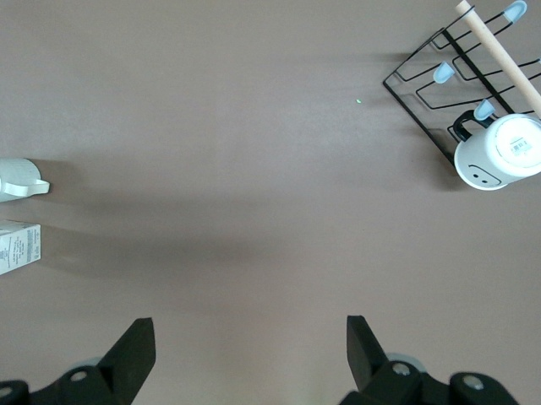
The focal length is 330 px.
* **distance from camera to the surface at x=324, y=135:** 0.587 meters
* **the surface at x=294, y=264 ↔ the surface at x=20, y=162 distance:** 0.532 meters
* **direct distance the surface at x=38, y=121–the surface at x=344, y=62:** 0.570 meters
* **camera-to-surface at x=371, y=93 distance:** 0.572 meters
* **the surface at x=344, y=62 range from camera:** 0.566 meters
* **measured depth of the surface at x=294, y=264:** 0.623 meters
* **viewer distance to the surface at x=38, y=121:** 0.603 meters
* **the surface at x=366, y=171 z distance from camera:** 0.593 meters
